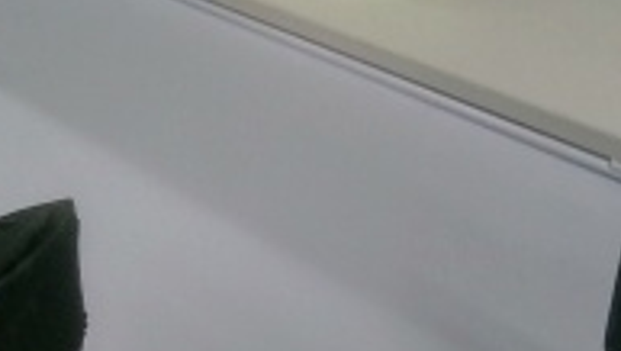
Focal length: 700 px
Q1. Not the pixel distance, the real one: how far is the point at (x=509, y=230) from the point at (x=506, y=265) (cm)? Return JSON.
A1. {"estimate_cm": 1.4}

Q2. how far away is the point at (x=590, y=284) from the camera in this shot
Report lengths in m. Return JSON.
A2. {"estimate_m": 0.195}

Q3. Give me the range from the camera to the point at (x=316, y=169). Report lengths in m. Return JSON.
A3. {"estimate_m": 0.231}

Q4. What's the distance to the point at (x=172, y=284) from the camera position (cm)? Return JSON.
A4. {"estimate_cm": 20.1}

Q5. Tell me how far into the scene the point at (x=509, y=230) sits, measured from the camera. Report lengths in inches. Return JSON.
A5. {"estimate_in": 8.3}

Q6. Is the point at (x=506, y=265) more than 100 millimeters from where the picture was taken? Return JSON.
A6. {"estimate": true}

